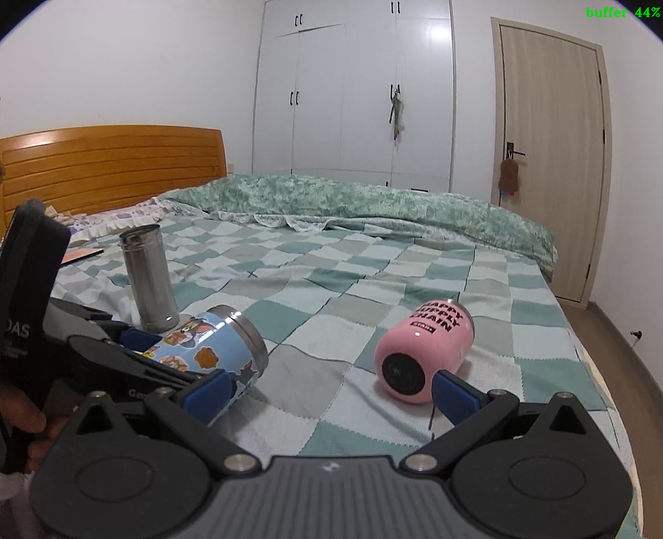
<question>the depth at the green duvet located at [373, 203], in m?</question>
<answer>1.08m</answer>
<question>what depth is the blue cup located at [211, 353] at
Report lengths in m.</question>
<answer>0.22m</answer>
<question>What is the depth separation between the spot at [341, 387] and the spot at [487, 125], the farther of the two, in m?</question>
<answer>1.40m</answer>
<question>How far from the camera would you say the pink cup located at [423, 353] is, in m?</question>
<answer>0.26m</answer>
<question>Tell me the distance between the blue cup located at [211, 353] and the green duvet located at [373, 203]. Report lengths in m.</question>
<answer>0.98m</answer>
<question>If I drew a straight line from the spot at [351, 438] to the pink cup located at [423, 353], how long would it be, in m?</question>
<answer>0.10m</answer>
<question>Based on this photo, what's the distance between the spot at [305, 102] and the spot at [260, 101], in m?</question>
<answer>0.49m</answer>
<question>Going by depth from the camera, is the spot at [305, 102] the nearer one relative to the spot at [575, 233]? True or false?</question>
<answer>false</answer>
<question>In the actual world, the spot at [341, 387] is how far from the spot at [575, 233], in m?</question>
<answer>2.26m</answer>
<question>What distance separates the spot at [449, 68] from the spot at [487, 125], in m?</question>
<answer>0.52m</answer>
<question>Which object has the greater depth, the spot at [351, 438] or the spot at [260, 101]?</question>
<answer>the spot at [260, 101]</answer>
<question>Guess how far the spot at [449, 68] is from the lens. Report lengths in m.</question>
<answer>1.65m</answer>
